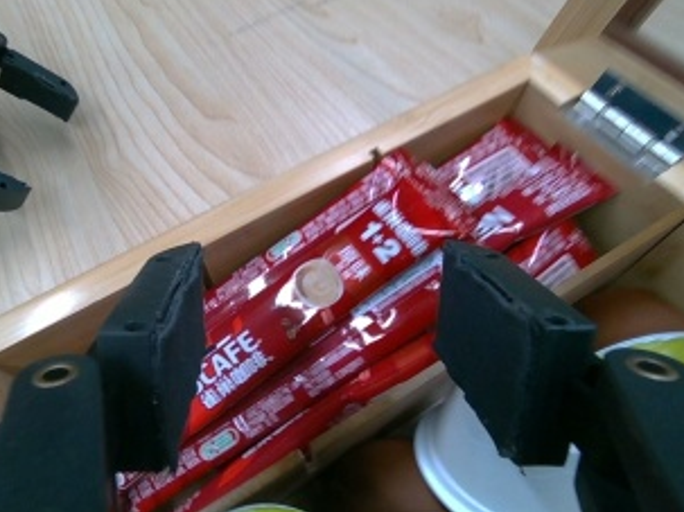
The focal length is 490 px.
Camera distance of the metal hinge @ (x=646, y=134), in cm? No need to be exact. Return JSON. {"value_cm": 16}
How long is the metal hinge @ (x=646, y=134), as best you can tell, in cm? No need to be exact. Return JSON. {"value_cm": 4}
